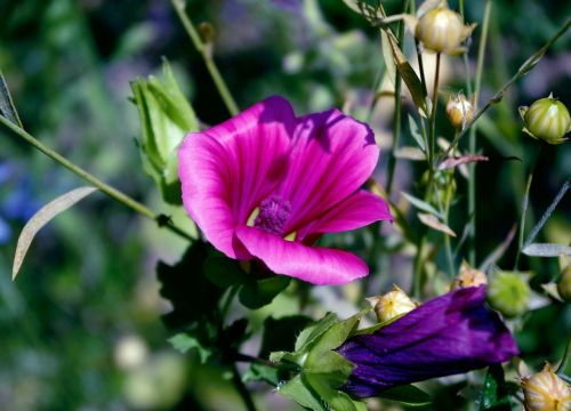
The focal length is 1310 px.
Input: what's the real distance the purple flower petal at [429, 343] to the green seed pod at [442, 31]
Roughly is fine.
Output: approximately 2 inches
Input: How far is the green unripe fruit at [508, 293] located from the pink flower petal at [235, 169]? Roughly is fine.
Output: approximately 3 inches
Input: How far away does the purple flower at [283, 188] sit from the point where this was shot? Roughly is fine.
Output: approximately 10 inches
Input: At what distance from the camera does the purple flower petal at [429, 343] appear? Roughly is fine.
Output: approximately 9 inches
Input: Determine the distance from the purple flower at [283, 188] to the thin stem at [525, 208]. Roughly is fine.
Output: approximately 2 inches
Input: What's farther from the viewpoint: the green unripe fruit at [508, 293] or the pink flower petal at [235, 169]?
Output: the pink flower petal
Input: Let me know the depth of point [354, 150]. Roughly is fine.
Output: approximately 10 inches
